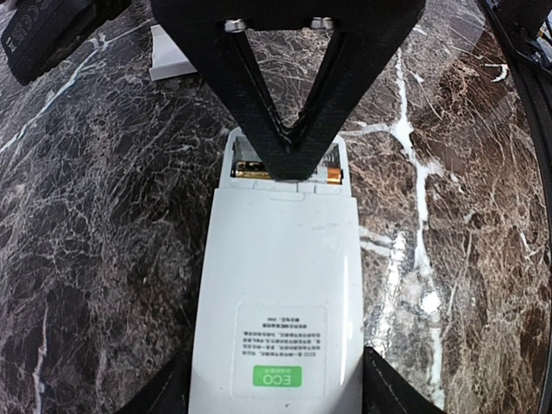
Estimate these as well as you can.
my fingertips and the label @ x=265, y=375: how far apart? It measures 0.013 metres.
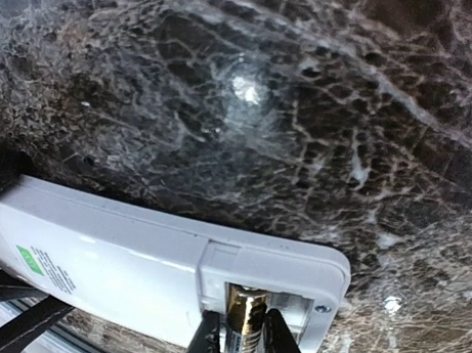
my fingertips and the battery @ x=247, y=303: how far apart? It measures 0.018 metres.
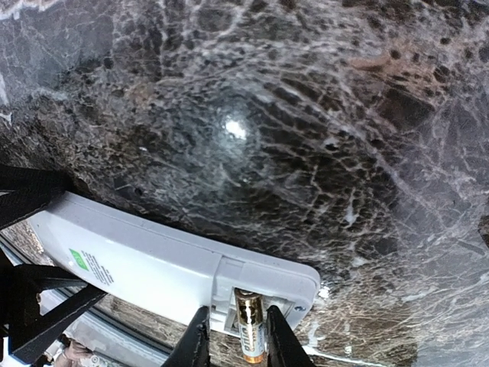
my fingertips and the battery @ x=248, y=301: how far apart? It measures 0.016 metres.
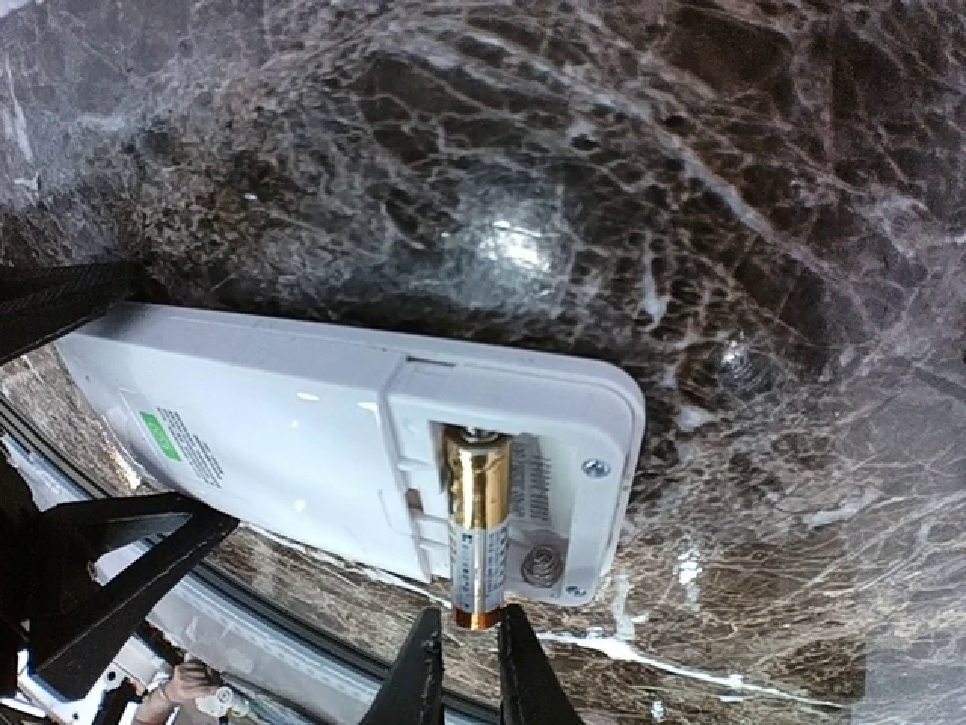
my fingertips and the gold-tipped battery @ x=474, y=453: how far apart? It measures 0.043 metres.
